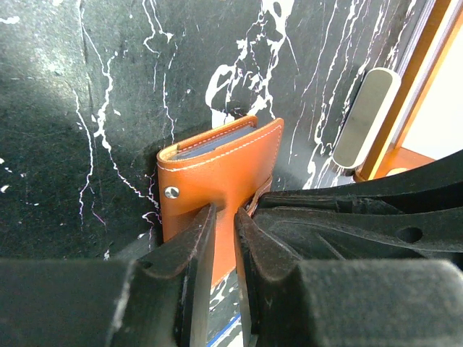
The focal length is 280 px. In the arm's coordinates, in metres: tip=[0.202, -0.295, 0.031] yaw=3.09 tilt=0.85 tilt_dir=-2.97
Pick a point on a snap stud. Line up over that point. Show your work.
Snap stud: pixel (171, 192)
Spot straight below the gripper: (220, 209)
Offset right in the picture ≈ -0.023 m
Offset up in the picture ≈ 0.025 m
Picture right, in the arm's axes = (cos(yaw), sin(yaw)) = (cos(3.09), sin(3.09)) = (-0.999, 0.052)
Picture up, in the arm's axes = (-sin(yaw), cos(yaw)) = (-0.052, -0.999)
Move = offset right * picture right + offset up * picture up = -0.023 * (-0.999, 0.052) + 0.025 * (-0.052, -0.999) = (0.022, -0.026) m
Target = tip + move = (0.202, -0.295) + (0.022, -0.026) = (0.224, -0.321) m
Distance to move = sqrt(0.022^2 + (-0.026)^2) = 0.034 m
Lined up already (within 0.02 m)? 0.034 >= 0.02, so no
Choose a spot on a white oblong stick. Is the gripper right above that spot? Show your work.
White oblong stick: pixel (365, 115)
Spot straight below the gripper: (220, 209)
Offset right in the picture ≈ 0.213 m
Offset up in the picture ≈ -0.027 m (measured in the arm's xy plane; from this camera angle, the point appears above the landing spot)
Picture right, in the arm's axes = (cos(yaw), sin(yaw)) = (cos(3.09), sin(3.09)) = (-0.999, 0.052)
Picture up, in the arm's axes = (-sin(yaw), cos(yaw)) = (-0.052, -0.999)
Move = offset right * picture right + offset up * picture up = 0.213 * (-0.999, 0.052) + (-0.027) * (-0.052, -0.999) = (-0.211, 0.038) m
Target = tip + move = (0.202, -0.295) + (-0.211, 0.038) = (-0.009, -0.257) m
Distance to move = sqrt((-0.211)^2 + 0.038^2) = 0.214 m
Lined up (within 0.02 m)? 0.214 >= 0.02, so no
